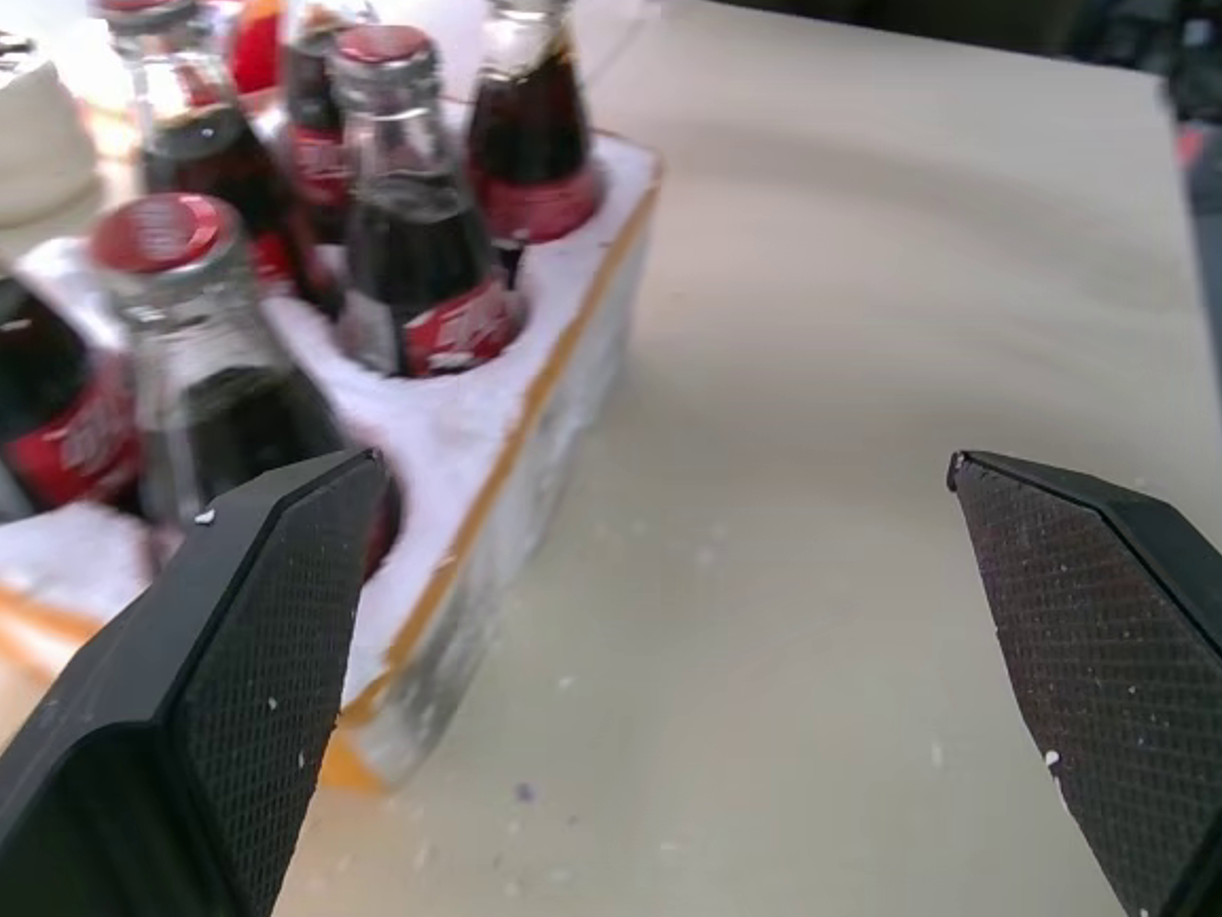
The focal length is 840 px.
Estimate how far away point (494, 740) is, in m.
0.272
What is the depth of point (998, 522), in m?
0.093
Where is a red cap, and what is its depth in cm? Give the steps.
Position in the image: (157, 234)
Opposite edges: (94, 232), (225, 232)
Span in the image = 225 - 94 = 131 px
Actual span: about 2.4 cm
Distance from the camera = focal length * actual span / span in the image = 840 * 2.4 / 131 = 15.4 cm
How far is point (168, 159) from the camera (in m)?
0.255
